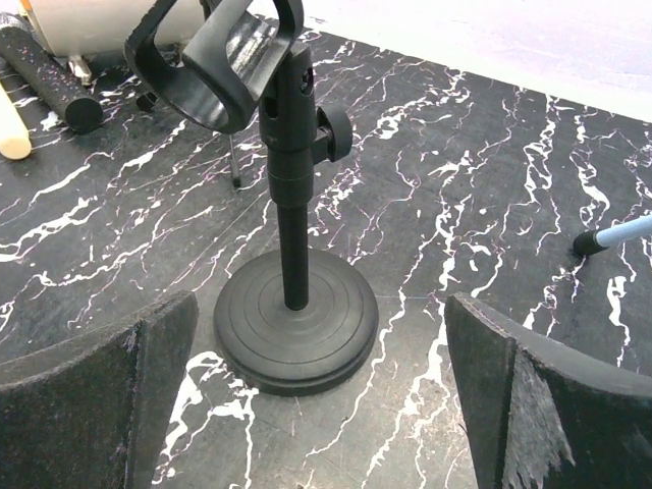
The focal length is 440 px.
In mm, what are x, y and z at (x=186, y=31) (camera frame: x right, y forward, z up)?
(-158, 508, 243)

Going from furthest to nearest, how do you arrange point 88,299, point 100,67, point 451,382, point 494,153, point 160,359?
point 100,67 → point 494,153 → point 88,299 → point 451,382 → point 160,359

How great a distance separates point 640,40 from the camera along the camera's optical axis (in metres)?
0.483

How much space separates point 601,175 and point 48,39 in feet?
1.876

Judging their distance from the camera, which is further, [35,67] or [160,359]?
[35,67]

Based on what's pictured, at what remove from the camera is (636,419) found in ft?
0.176

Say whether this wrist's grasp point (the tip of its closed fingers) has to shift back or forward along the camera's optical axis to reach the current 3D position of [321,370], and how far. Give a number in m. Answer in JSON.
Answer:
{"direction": "forward", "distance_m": 0.121}

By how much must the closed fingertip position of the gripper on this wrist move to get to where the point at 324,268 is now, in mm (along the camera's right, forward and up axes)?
(1, 174, 2)

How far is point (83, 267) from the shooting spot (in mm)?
338

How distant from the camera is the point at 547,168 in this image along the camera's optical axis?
438 mm

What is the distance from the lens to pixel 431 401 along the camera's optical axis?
0.273 metres

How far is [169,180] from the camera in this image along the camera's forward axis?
1.335 ft

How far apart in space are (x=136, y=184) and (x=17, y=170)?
0.111 m

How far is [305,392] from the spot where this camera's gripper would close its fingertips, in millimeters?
143

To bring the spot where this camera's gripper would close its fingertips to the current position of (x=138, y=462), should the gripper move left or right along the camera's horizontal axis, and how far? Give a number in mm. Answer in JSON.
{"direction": "left", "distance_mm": 43}

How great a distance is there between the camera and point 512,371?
9.2cm

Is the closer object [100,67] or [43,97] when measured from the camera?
[43,97]

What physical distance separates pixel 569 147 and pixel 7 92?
620 millimetres

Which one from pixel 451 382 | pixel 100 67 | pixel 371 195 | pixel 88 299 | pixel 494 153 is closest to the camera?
pixel 451 382

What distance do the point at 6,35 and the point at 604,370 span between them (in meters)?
0.639

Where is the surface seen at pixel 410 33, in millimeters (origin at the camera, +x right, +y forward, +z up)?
(115, 600, 289)

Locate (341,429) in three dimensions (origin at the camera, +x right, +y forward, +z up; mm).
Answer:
(10, 261, -110)

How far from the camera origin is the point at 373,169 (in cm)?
42.7

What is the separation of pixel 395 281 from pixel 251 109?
0.225 m

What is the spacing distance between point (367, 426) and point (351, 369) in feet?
0.115

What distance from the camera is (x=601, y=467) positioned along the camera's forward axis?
6.2 cm

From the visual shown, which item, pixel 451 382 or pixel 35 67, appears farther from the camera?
pixel 35 67
